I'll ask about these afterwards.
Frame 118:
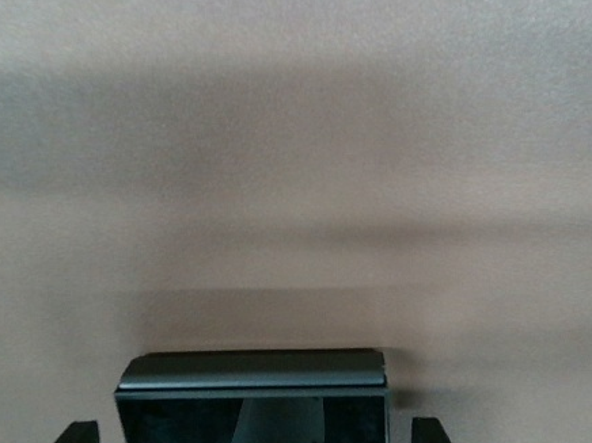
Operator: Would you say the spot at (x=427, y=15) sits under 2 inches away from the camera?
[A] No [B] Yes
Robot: [A] No
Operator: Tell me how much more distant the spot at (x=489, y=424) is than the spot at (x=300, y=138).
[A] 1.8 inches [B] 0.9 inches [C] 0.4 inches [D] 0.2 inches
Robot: [B] 0.9 inches
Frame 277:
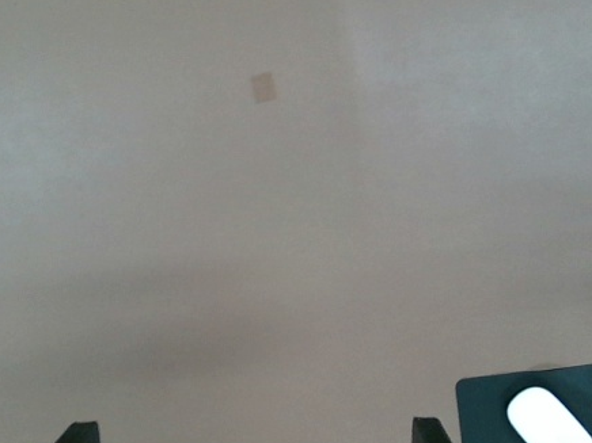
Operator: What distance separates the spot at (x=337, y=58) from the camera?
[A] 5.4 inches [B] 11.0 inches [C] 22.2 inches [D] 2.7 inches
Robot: [C] 22.2 inches
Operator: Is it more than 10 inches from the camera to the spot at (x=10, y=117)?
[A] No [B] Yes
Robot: [B] Yes
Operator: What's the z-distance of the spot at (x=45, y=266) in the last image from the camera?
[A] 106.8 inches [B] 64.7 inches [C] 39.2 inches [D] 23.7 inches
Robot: [D] 23.7 inches
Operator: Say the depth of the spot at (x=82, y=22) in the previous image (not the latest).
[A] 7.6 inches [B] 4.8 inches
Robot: [B] 4.8 inches
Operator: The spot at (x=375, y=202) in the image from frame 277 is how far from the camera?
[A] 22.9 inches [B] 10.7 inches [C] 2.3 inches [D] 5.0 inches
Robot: [A] 22.9 inches
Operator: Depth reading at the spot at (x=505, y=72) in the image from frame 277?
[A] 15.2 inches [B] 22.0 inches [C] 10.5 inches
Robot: [B] 22.0 inches
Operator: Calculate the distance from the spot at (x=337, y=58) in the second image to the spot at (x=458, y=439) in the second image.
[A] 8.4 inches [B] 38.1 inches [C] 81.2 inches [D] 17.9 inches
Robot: [D] 17.9 inches
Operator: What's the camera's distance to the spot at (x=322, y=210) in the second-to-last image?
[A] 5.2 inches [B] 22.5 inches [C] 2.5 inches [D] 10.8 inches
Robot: [A] 5.2 inches
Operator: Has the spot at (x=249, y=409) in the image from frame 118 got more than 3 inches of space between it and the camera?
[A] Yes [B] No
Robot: [A] Yes
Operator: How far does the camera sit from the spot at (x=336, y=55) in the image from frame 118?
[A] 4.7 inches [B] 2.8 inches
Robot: [A] 4.7 inches
